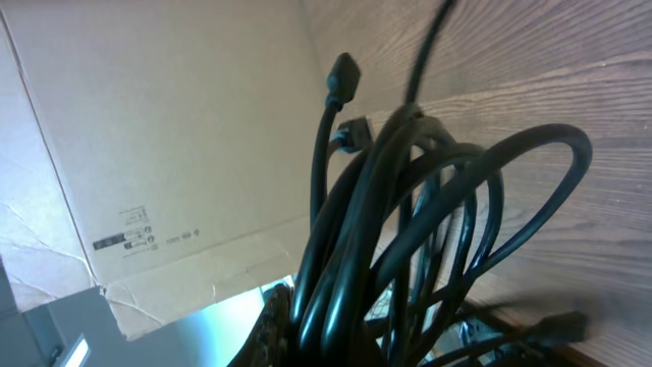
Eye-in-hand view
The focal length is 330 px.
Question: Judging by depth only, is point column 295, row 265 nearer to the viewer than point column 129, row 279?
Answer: No

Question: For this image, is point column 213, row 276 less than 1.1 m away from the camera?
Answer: Yes

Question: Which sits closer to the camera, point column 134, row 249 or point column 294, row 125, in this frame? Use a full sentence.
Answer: From the camera's viewpoint, the closer of point column 134, row 249 and point column 294, row 125 is point column 134, row 249.

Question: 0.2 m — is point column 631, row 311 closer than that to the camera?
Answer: No

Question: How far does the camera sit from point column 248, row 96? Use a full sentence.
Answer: Looking through the camera, point column 248, row 96 is about 0.857 m away.

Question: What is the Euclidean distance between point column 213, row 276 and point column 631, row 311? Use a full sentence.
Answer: Measured in 3D, the distance from point column 213, row 276 to point column 631, row 311 is 0.798 m.

